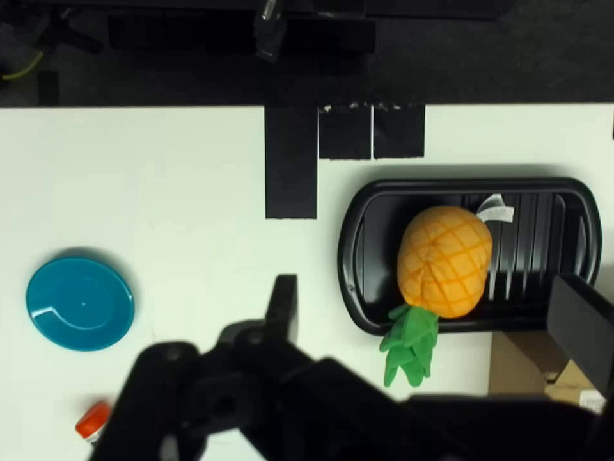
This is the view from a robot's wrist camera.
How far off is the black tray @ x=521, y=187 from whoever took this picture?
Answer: 424 mm.
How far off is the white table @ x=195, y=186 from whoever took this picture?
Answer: 452 mm.
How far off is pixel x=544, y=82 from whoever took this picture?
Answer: 1192 mm.
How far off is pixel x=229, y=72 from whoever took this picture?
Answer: 1188 mm.
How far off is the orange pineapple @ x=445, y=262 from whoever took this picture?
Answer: 382 mm.
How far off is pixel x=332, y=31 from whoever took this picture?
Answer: 1163 mm.
